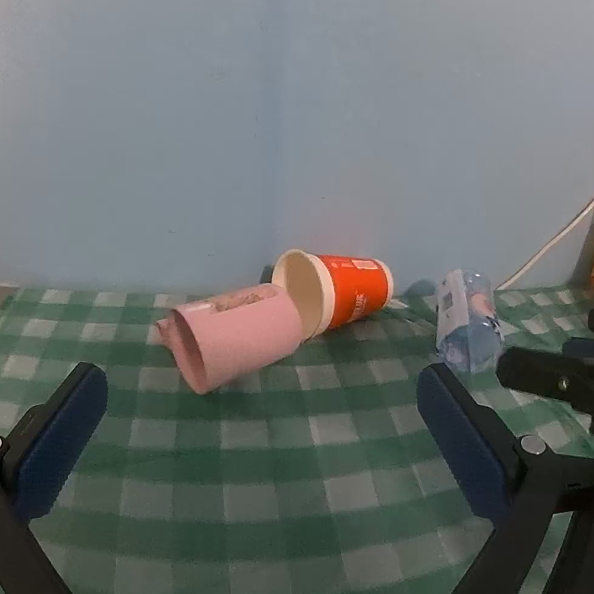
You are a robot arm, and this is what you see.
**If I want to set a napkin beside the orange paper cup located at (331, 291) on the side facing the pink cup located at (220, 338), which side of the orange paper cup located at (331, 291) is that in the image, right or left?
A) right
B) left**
B

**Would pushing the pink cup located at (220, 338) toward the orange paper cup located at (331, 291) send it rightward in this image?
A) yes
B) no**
A

